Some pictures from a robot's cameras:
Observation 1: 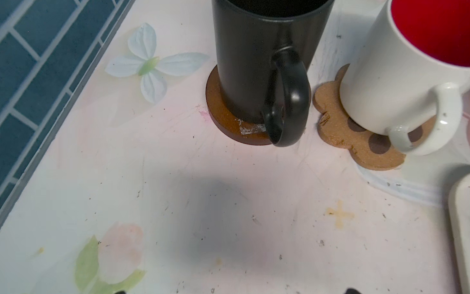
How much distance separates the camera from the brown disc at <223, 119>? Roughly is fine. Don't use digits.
nine inches
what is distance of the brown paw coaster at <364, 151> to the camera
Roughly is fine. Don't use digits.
eight inches
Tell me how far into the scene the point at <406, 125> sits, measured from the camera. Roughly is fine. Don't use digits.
seven inches
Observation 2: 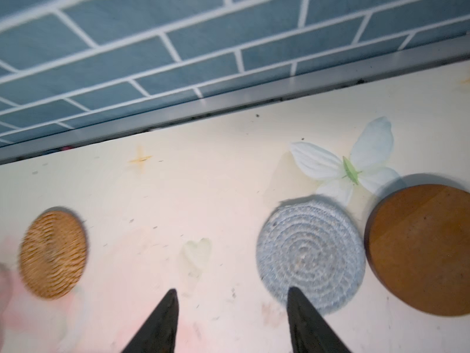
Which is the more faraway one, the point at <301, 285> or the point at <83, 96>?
the point at <83, 96>
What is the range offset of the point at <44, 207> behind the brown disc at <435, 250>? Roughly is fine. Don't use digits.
three inches
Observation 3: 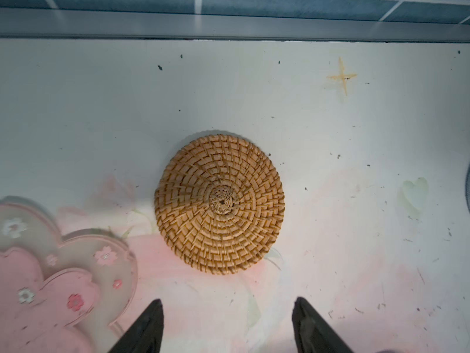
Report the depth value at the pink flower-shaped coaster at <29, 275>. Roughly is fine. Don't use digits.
five inches
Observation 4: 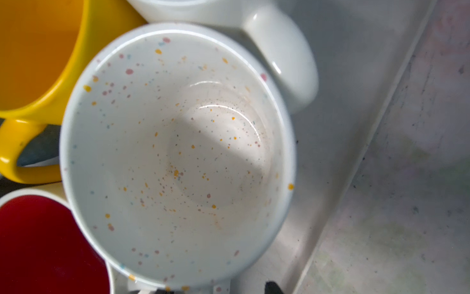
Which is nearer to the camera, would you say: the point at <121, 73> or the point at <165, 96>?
the point at <121, 73>
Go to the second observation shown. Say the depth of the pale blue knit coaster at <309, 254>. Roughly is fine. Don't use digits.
eight inches
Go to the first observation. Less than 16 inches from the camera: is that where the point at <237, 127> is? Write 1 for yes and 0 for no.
1
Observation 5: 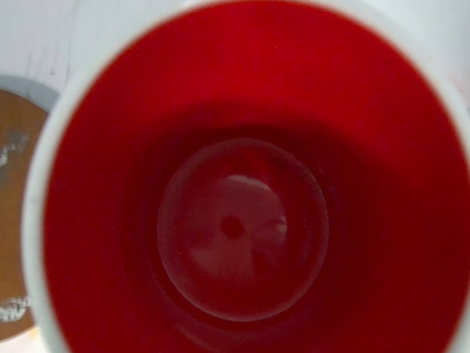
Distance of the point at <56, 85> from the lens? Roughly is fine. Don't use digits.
six inches
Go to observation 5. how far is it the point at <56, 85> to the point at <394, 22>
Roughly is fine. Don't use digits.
seven inches
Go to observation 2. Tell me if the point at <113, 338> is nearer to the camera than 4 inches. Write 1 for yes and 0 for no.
0
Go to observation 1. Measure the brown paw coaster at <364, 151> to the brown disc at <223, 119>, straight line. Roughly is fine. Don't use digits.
five inches
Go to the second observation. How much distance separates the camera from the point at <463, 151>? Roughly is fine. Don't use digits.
eight inches
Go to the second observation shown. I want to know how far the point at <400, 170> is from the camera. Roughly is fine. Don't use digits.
eight inches
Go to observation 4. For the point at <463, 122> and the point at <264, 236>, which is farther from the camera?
the point at <463, 122>
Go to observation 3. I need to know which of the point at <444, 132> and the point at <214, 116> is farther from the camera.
the point at <444, 132>
